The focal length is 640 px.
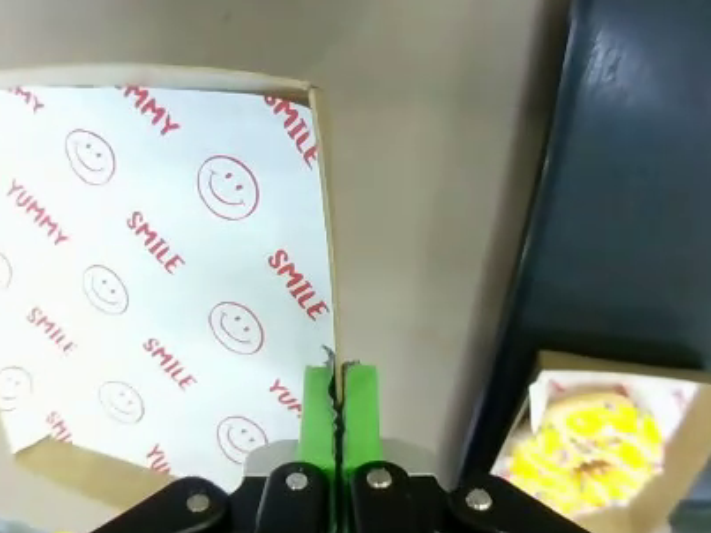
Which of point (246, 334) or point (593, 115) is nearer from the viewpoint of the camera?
point (246, 334)

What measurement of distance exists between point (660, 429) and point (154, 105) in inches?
12.67

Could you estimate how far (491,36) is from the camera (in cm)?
26.6

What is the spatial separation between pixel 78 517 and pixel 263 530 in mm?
450

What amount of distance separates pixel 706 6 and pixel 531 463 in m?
0.251

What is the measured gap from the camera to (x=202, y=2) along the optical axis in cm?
26.2

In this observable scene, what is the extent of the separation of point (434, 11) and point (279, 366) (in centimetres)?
17.8

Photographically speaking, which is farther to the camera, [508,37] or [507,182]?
[507,182]

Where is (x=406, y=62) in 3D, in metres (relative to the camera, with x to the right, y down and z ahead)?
(0.023, -0.090, 0.274)

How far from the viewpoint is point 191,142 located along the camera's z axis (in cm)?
13.5

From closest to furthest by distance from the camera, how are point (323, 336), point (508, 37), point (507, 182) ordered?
1. point (323, 336)
2. point (508, 37)
3. point (507, 182)

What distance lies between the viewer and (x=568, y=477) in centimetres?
33.6

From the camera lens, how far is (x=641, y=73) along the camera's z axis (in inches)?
10.54

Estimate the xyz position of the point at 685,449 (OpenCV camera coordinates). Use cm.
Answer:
(19.7, 11.1, 33.8)

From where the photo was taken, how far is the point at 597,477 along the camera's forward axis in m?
0.335

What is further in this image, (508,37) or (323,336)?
(508,37)

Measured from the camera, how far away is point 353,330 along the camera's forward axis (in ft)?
1.135

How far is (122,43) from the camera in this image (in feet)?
0.895

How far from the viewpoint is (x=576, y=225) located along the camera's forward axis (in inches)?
12.03

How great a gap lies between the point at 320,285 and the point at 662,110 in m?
0.214

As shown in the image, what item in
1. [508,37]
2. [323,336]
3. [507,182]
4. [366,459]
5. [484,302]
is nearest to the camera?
[366,459]

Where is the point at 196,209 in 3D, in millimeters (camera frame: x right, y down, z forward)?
(-36, -13, 143)

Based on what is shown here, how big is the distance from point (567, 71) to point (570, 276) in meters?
0.111
